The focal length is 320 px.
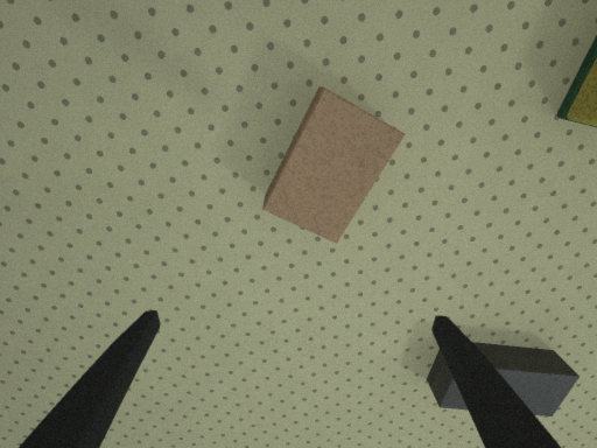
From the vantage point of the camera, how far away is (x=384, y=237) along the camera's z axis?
0.20 m

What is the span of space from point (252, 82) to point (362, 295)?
0.15 metres

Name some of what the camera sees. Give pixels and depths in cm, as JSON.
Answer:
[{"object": "block", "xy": [522, 372], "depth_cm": 22.1}, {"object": "box", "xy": [330, 166], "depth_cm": 15.8}]

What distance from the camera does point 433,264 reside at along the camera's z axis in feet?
0.69

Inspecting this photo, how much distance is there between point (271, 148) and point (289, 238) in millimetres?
56

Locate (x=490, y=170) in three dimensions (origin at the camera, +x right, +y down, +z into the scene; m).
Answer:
(0.112, -0.031, 0.187)

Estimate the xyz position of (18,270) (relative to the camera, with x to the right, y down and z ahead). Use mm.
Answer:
(-177, 29, 204)

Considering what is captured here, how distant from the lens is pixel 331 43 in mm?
158

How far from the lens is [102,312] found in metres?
0.22

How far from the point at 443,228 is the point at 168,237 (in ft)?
0.56

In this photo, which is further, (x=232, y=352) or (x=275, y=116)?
(x=232, y=352)

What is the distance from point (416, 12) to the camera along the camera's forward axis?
15.4 centimetres

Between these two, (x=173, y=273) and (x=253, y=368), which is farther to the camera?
(x=253, y=368)

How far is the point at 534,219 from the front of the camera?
0.20m

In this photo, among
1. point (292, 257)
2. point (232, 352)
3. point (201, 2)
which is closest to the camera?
point (201, 2)

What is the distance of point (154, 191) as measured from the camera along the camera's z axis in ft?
0.61

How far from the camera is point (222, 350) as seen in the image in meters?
0.24

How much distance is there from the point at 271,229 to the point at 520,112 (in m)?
0.15
